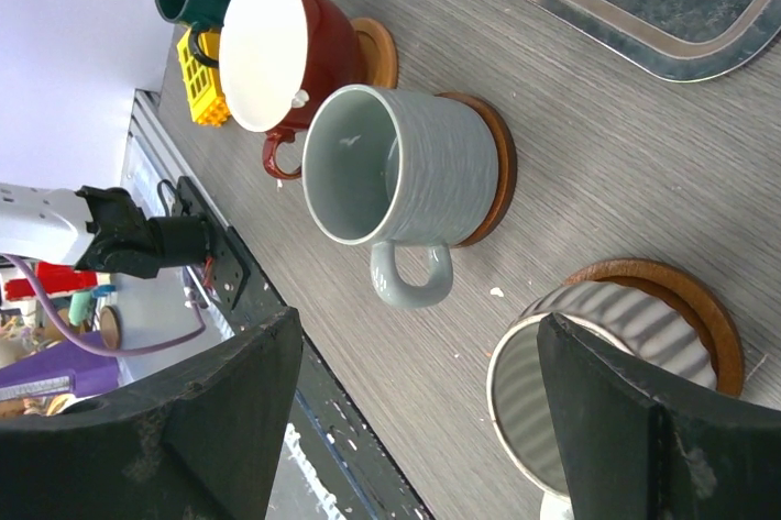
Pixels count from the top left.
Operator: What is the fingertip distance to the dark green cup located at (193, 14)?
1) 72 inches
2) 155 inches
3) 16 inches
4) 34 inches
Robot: 3) 16 inches
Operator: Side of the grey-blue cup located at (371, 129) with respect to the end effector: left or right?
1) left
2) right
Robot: 1) left
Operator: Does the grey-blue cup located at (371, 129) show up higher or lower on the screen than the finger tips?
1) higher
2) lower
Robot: 1) higher
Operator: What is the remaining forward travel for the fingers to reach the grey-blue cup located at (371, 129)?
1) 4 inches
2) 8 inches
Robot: 2) 8 inches
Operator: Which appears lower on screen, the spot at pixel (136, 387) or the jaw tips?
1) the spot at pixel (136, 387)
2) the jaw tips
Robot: 1) the spot at pixel (136, 387)
